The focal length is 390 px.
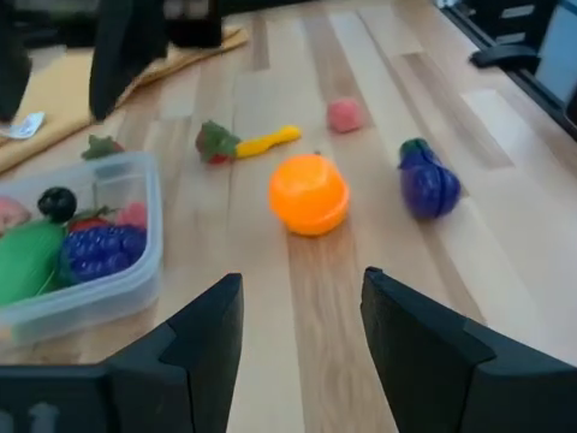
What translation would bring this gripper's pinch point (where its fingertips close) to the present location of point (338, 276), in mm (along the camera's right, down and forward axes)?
(28, 18, 140)

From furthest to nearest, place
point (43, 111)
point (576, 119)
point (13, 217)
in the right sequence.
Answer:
point (43, 111) > point (576, 119) > point (13, 217)

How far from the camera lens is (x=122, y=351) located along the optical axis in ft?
0.203

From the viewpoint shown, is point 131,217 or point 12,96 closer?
point 12,96

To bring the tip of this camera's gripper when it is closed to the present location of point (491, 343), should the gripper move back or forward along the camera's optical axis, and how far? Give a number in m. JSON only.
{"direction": "back", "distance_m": 0.044}

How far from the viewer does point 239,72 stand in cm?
46.9

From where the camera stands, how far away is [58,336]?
23.7 centimetres

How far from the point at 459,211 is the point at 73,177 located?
0.274m

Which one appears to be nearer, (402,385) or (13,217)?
(402,385)

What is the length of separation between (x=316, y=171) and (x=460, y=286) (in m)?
0.111

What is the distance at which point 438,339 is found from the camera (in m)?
0.068

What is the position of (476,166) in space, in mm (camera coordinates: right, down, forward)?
(144, -38, 309)

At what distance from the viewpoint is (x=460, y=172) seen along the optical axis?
30.6 cm

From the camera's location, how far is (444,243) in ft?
0.852

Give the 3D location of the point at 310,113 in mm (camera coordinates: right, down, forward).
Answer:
(21, -101, 387)

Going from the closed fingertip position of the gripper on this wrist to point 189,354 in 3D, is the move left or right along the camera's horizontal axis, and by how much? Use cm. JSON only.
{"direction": "left", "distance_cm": 1.9}

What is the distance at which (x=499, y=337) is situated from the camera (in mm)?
69

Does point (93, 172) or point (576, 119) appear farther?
point (576, 119)

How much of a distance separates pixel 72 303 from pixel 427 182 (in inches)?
8.72

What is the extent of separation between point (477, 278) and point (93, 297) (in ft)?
0.724

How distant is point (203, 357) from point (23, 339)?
211 millimetres

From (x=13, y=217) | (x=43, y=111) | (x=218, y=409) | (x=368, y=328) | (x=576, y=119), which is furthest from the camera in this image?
(x=43, y=111)

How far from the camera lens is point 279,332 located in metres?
0.226

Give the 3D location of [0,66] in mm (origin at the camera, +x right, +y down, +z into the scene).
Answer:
(-147, -77, 189)

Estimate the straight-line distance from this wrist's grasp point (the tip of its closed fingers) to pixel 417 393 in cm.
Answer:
4.3

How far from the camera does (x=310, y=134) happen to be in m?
0.362

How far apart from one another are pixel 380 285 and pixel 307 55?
1.445 ft
